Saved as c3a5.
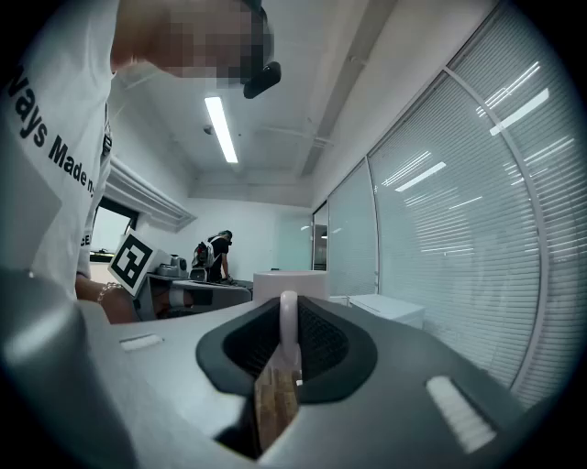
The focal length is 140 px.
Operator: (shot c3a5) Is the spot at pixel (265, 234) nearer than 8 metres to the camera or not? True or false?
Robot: True.
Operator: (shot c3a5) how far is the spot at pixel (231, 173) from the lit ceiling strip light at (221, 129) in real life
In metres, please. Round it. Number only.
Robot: 2.1
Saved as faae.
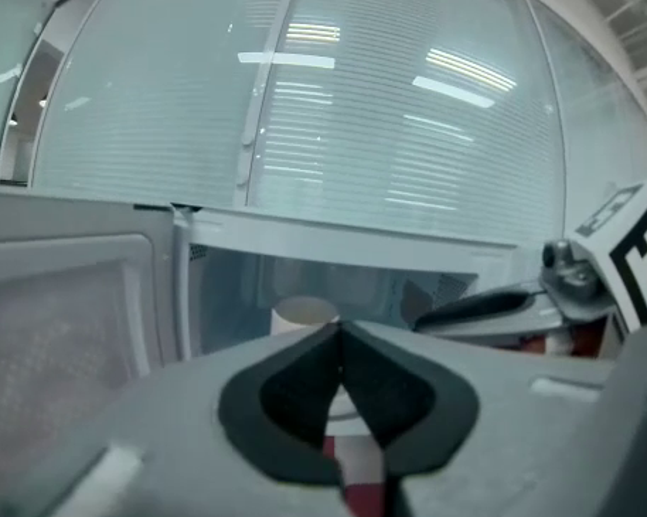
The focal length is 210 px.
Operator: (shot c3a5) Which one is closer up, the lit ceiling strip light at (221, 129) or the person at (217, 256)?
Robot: lit ceiling strip light
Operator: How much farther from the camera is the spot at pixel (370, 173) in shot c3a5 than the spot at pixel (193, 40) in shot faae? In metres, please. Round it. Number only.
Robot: 0.9
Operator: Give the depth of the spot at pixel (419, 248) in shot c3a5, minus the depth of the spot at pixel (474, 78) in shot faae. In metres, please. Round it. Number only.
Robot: 0.3
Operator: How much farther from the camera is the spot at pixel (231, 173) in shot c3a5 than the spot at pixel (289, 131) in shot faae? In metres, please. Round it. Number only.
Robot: 3.0
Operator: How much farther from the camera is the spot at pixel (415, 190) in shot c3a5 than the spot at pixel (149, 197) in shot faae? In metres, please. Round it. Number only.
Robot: 0.3
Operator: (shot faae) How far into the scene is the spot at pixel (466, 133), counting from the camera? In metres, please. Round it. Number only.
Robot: 0.5
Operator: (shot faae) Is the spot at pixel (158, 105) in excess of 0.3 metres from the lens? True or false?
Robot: True.
